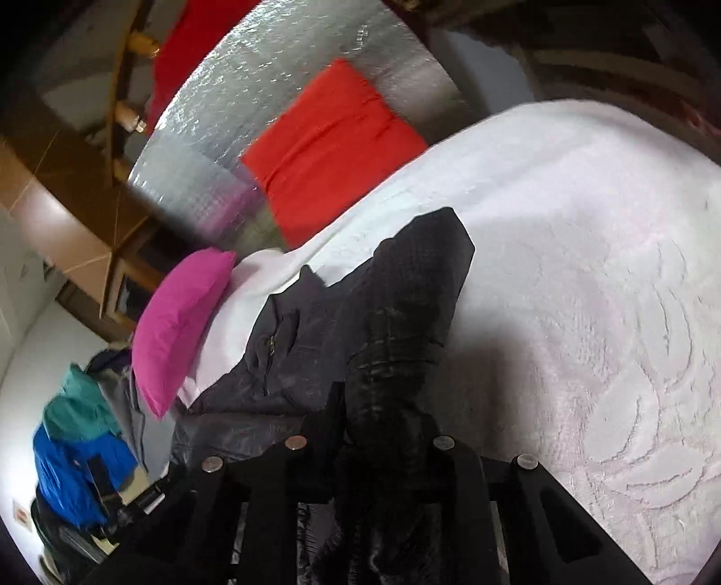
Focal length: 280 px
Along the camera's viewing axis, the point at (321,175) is 0.535 meters out.
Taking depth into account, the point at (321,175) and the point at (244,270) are 0.264 meters apart.
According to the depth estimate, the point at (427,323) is 0.119 meters from the camera.
